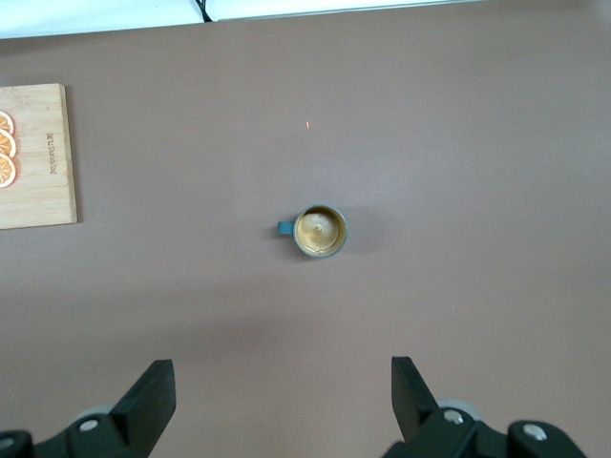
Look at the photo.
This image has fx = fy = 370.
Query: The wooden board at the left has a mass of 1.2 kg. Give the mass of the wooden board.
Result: 1.2 kg
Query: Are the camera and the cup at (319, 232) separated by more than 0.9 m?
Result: nope
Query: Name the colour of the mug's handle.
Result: Blue
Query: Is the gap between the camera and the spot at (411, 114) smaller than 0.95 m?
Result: yep
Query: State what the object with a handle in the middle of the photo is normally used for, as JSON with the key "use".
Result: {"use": "holding drinks"}
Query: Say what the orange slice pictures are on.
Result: The orange slice pictures are on a light wooden board.
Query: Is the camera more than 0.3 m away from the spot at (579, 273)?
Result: yep
